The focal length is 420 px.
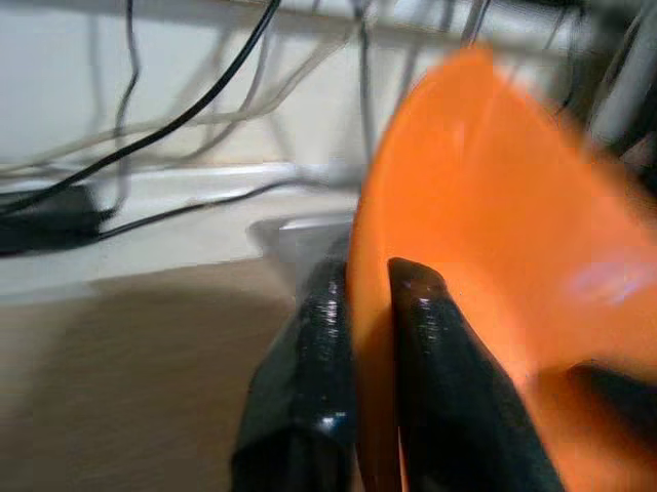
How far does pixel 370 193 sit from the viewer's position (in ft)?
0.267

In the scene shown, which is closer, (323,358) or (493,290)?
(323,358)

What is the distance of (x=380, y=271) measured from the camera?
0.249 feet

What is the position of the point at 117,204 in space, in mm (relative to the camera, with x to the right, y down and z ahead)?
(-205, -40, 388)

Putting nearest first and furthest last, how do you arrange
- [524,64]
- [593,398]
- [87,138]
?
[593,398] < [87,138] < [524,64]

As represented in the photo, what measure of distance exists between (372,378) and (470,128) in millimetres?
129

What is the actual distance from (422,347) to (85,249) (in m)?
0.375

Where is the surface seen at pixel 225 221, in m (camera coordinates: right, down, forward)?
(-0.114, -0.026, 0.431)

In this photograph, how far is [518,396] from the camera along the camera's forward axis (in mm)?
61

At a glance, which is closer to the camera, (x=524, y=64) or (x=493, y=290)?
(x=493, y=290)

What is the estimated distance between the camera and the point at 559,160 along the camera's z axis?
0.190 m

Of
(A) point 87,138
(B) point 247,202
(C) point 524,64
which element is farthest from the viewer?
(C) point 524,64

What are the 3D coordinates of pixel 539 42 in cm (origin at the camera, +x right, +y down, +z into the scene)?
(29.1, -29.1, 58.3)

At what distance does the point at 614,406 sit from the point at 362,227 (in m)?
0.175

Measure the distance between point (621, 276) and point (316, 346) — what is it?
0.195 metres

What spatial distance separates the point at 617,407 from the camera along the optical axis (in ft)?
0.596

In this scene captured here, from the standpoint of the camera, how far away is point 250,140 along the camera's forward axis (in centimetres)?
46.7

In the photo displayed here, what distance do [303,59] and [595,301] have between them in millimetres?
368

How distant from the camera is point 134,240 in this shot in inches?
14.92

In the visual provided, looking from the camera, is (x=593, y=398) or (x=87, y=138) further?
(x=87, y=138)

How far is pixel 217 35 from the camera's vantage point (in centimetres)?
38.7

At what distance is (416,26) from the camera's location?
46.8cm

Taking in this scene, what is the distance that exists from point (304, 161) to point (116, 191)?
0.722ft
